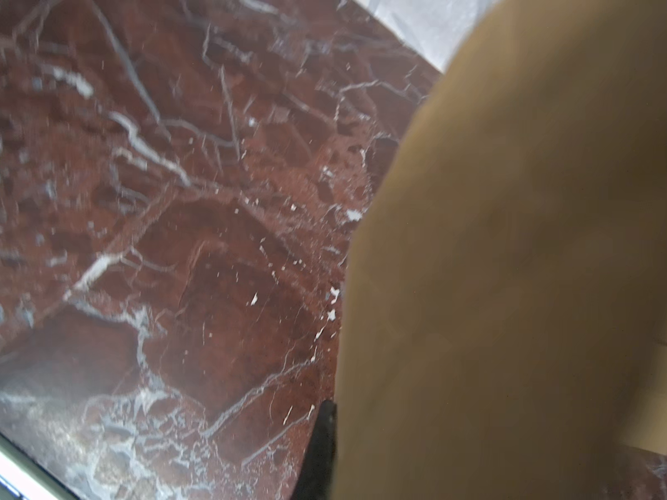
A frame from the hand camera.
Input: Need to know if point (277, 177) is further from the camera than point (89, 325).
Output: yep
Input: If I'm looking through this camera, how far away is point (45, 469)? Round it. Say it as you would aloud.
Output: twenty centimetres
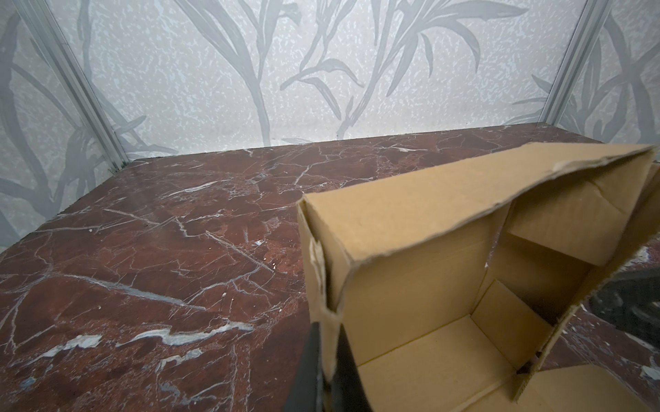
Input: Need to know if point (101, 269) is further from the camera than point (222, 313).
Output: yep
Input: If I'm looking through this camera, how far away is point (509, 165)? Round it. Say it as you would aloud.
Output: eleven centimetres
